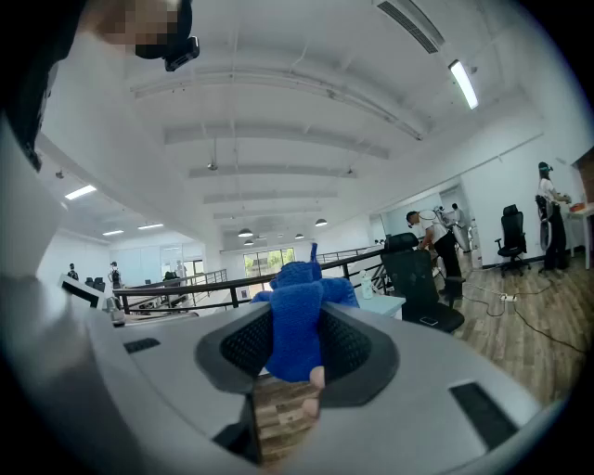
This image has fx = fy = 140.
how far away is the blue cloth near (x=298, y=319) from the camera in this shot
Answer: Approx. 8.6 centimetres.
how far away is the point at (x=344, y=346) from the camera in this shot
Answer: Approx. 6.5 centimetres.
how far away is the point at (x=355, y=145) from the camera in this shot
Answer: Approx. 329.7 centimetres.
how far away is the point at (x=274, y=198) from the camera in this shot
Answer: Approx. 543.5 centimetres.
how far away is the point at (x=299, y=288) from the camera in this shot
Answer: Approx. 9.5 centimetres.
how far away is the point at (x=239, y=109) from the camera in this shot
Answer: Approx. 193.4 centimetres.
